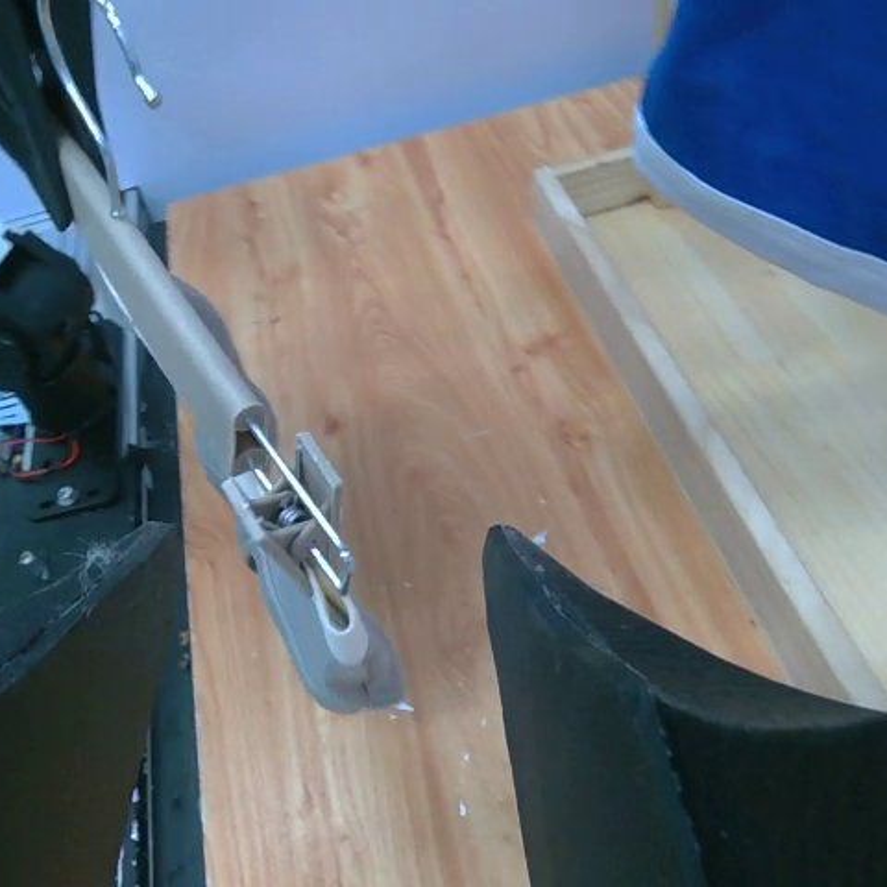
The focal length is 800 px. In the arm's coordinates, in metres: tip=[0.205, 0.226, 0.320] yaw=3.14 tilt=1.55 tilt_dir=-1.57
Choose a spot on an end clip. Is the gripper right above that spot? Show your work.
End clip: at (298, 509)
Where the gripper would land: (450, 873)
Offset right in the picture ≈ -0.018 m
Offset up in the picture ≈ 0.038 m
Picture right, in the arm's axes = (cos(yaw), sin(yaw)) = (cos(3.14), sin(3.14)) = (-1.000, 0.002)
Picture up, in the arm's axes = (-sin(yaw), cos(yaw)) = (-0.002, -1.000)
Move = offset right × picture right + offset up × picture up = -0.018 × (-1.000, 0.002) + 0.038 × (-0.002, -1.000) = (0.018, -0.038) m
Goal = tip + move = (0.205, 0.226) + (0.018, -0.038) = (0.223, 0.188) m
Length of the move = √(0.018² + (-0.038)²) = 0.042 m
Lined up (within 0.02 m)? 0.042 ≥ 0.02, so no
